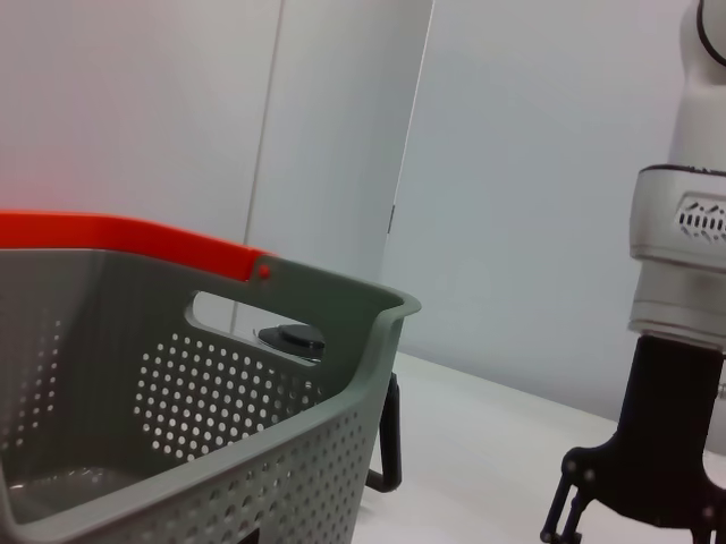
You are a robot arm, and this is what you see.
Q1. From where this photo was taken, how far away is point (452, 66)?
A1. about 96.3 cm

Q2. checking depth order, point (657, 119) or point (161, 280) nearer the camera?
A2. point (161, 280)

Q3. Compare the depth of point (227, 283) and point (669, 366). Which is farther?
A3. point (227, 283)

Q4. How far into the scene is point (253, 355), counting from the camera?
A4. about 46.3 cm

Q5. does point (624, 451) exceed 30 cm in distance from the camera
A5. yes

